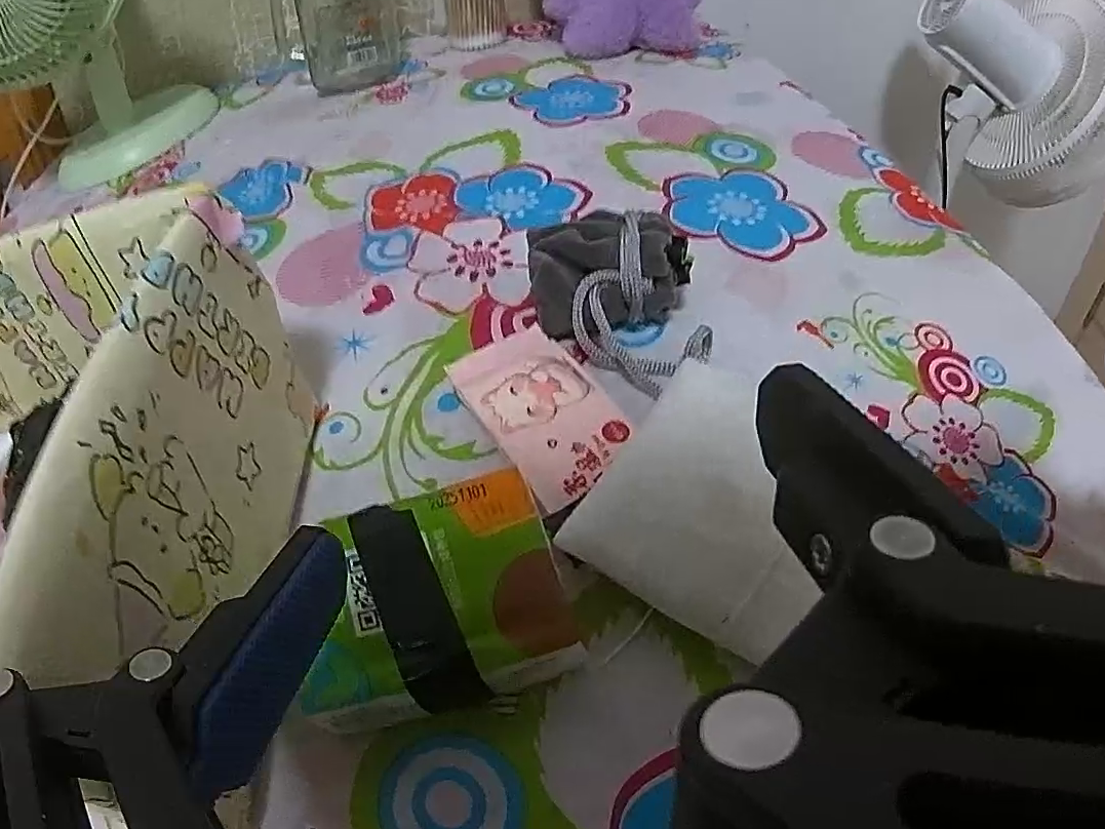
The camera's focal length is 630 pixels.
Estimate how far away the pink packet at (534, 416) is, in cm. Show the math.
Physical size ≈ 3.8 cm
Endpoints: (498, 443), (588, 377)
Size in pixels = sqrt((588 - 498)^2 + (443 - 377)^2) = 112 px
Depth = focal length * physical size / size in pixels = 630 * 3.8 / 112 = 21.4 cm
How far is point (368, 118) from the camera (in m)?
0.413
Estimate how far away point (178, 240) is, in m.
0.130
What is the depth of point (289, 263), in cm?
28.6
